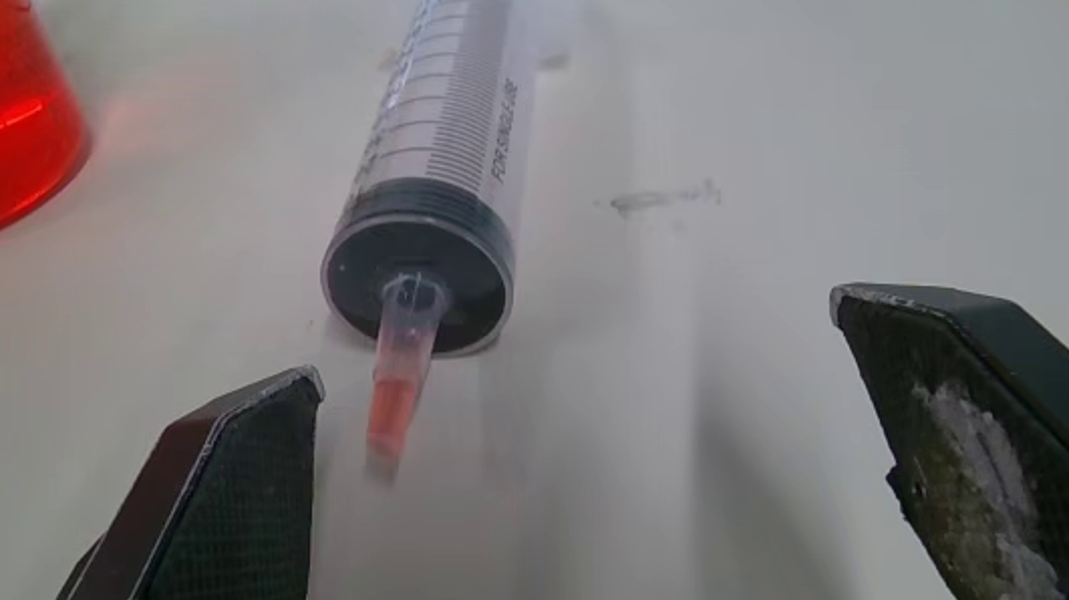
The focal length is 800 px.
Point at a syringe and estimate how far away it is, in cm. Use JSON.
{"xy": [417, 270], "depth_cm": 13.3}
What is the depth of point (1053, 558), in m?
0.062
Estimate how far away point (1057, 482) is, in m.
0.060
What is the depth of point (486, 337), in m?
0.140
